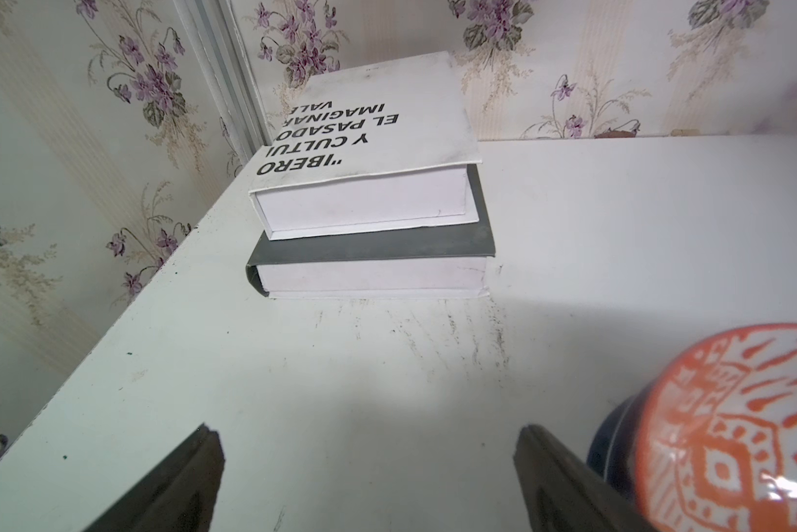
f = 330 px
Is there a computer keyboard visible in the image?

No, there is not.

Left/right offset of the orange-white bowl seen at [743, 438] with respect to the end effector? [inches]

right 5.0

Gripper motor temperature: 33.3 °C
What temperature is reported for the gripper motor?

The reported gripper motor temperature is 33.3 °C.

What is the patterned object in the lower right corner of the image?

It is a bowl with an orange and white pattern.

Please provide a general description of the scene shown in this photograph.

Two books are stacked near the back of a scuffed white surface, and an orange and white patterned bowl with dark blue beneath it appears at the lower right. The walls behind are covered in floral wallpaper with purple flowers. Two dark gripper fingers extend into view from the bottom edge.

